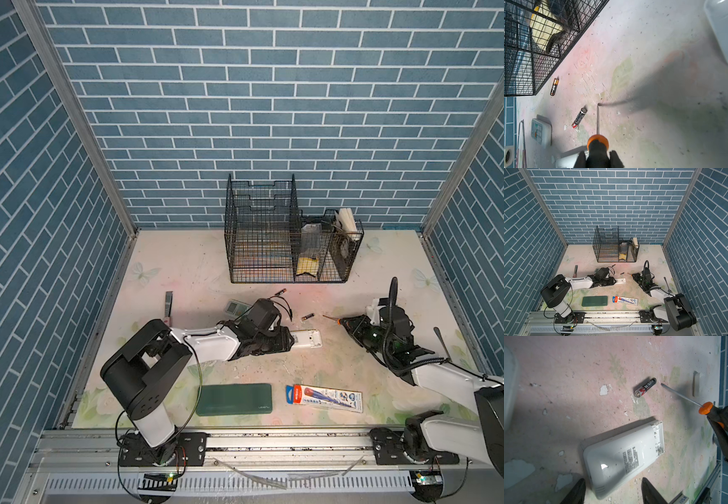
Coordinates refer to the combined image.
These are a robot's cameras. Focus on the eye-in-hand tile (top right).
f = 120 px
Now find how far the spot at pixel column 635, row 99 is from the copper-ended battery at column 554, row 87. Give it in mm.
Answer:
Straight line: 215 mm.
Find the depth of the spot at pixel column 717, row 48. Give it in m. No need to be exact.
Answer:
Depth: 0.10 m.
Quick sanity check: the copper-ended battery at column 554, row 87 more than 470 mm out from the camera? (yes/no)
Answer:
no
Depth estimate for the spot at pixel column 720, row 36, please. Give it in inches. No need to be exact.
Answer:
4 in from the camera.
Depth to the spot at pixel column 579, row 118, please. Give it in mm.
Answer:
Roughly 197 mm from the viewpoint.
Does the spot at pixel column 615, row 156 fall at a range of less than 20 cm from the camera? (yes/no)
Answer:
yes
